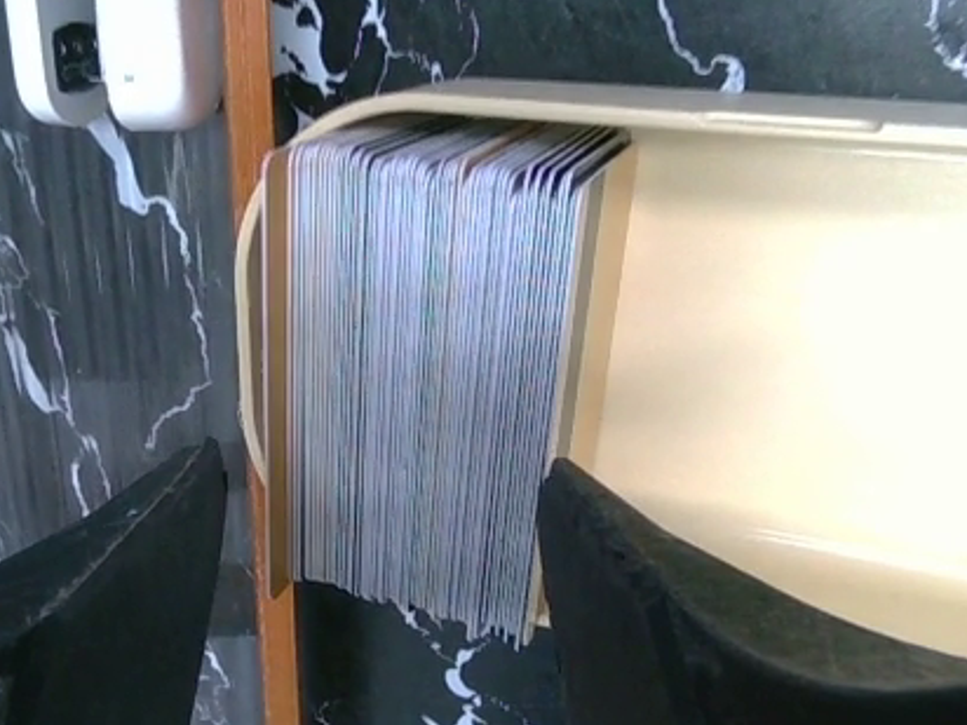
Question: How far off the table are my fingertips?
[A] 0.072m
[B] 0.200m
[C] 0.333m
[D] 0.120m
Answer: [A]

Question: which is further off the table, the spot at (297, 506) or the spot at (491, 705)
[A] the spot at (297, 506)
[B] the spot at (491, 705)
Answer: [A]

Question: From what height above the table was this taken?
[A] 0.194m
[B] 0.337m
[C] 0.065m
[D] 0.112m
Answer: [A]

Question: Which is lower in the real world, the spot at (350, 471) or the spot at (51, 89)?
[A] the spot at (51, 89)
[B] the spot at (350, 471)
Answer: [A]

